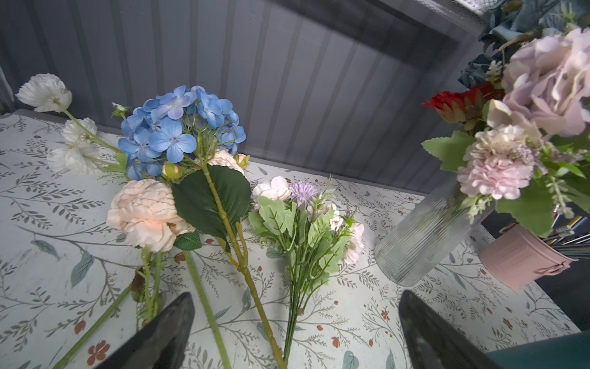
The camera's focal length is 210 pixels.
Input: Should the hand be moved left or right to match up with the peach peony at pixel (142, 213)?
Output: left
Input: How do I get my jaws over to the yellow-green flower stem at pixel (210, 315)? Need all three directions.
Output: 9.7 cm to the left, then 14.4 cm down, then 8.5 cm forward
Input: Project the fingertip-to-peach peony at pixel (142, 213) vector onto the approach axis: how long is it?
Output: 11.7 cm
